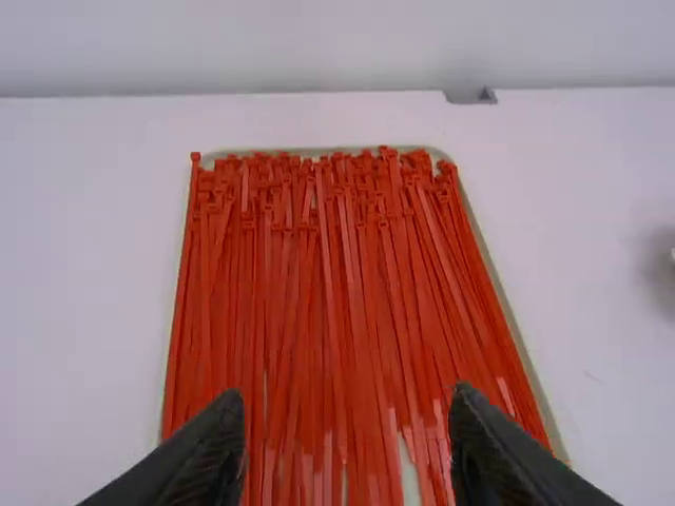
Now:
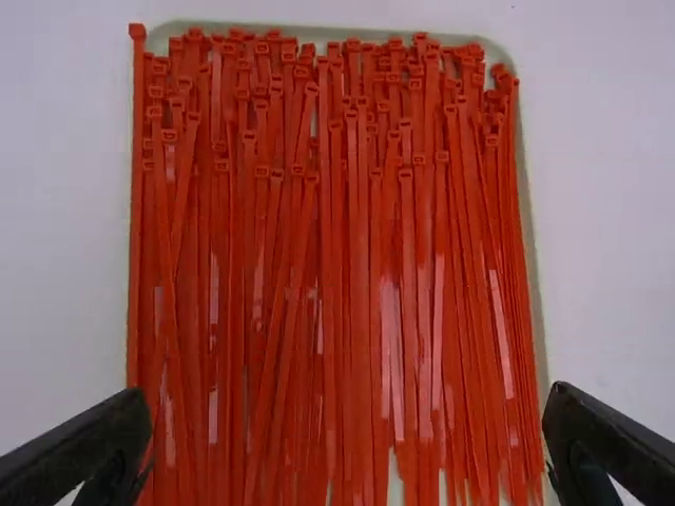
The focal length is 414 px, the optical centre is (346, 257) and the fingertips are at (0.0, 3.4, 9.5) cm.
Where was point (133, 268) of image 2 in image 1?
[179, 291]
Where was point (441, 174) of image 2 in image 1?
[409, 222]
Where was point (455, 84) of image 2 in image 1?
[411, 171]
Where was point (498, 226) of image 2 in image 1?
[460, 250]
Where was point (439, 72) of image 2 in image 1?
[399, 165]
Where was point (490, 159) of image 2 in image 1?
[445, 210]
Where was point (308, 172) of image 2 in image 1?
[310, 226]
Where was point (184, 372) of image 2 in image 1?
[213, 370]
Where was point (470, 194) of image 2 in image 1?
[434, 232]
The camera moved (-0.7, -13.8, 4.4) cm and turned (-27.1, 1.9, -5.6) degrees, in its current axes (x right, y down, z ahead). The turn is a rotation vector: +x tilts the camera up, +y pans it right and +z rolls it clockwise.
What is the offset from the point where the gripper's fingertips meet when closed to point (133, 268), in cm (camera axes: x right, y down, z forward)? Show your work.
Same point in image 1: (179, 291)
Lens distortion: small
Without the rotation = (179, 291) rotated by (27.1, -1.9, 5.6) degrees = (154, 66)
Shift in y = 66 - 268 = -202 px
Pixels from centre = 66 - 257 = -191 px
Depth = (focal length · move down - pixels from centre · move ahead) / shift = (414 · (-13.8) - (-191) · 4.4) / (-202) = (-5713.2 - (-840.4)) / (-202) = -4872.8 / (-202) = 24.1 cm
Right of the camera = (x - centre x) · depth / focal length = (133 - 346) · 24.1 / 414 = -12.4 cm
Down from the camera = (y - centre y) · depth / focal length = (268 - 257) · 24.1 / 414 = 0.6 cm
From the fingertips = (right, down, depth) - fingertips = (-12.4, 0.6, 24.1) - (0.0, 3.4, 9.5) = (-12.4, -2.8, 14.6) cm
Between the fingers? no
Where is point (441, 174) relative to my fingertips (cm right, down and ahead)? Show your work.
Same point in image 1: (409, 222)
Lens distortion: small
Without the rotation = (409, 222) rotated by (27.1, -1.9, 5.6) degrees = (419, 8)
Shift in y = 8 - 174 = -166 px
Pixels from centre = 8 - 257 = -249 px
Depth = (focal length · move down - pixels from centre · move ahead) / shift = (414 · (-13.8) - (-249) · 4.4) / (-166) = (-5713.2 - (-1095.6)) / (-166) = -4617.6 / (-166) = 27.8 cm
Right of the camera = (x - centre x) · depth / focal length = (441 - 346) · 27.8 / 414 = 6.4 cm
Down from the camera = (y - centre y) · depth / focal length = (174 - 257) · 27.8 / 414 = -5.6 cm
From the fingertips = (right, down, depth) - fingertips = (6.4, -5.6, 27.8) - (0.0, 3.4, 9.5) = (6.4, -9.0, 18.3) cm
Between the fingers? no
